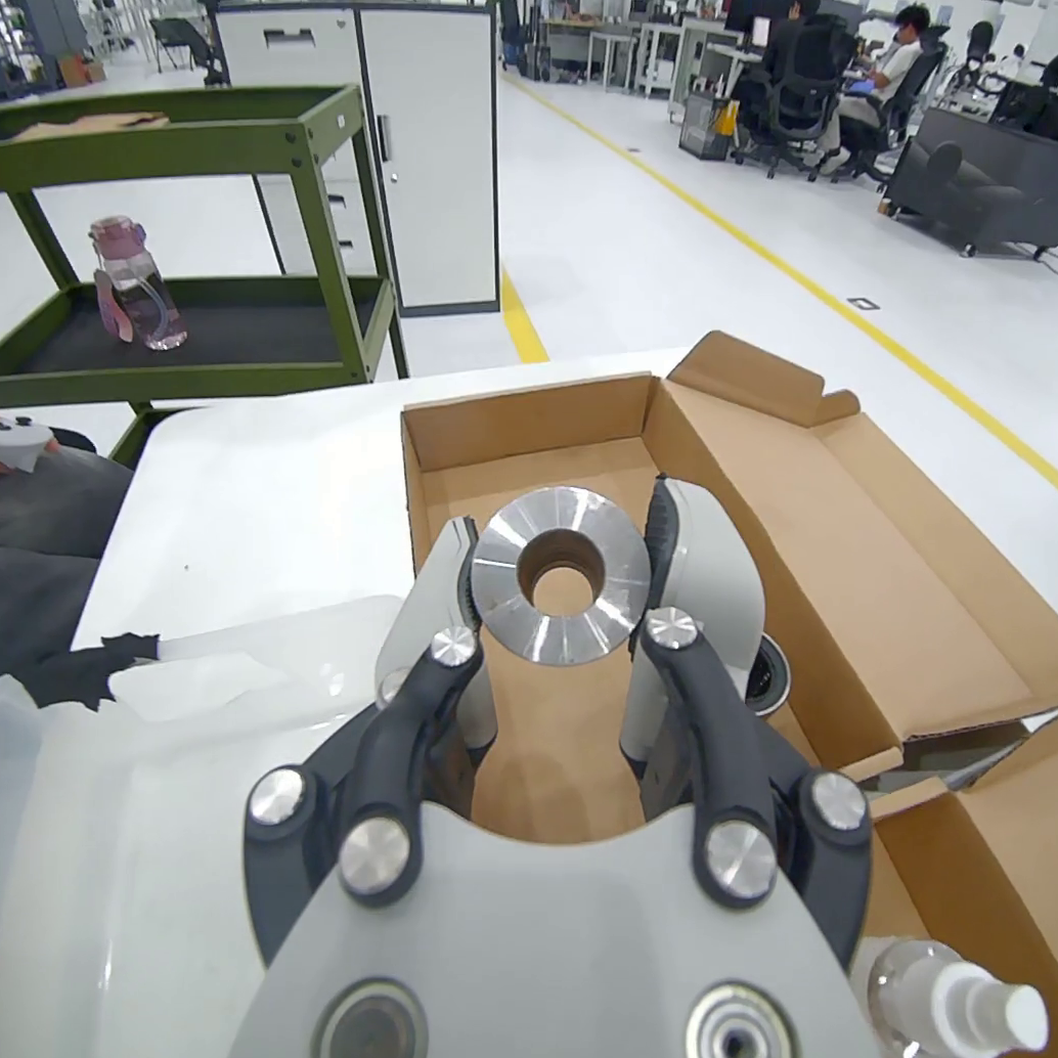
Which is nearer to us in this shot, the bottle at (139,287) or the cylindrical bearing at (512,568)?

The cylindrical bearing

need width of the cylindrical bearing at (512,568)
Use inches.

~1.5 inches

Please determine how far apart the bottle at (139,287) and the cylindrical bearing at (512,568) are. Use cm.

~111.6 centimeters

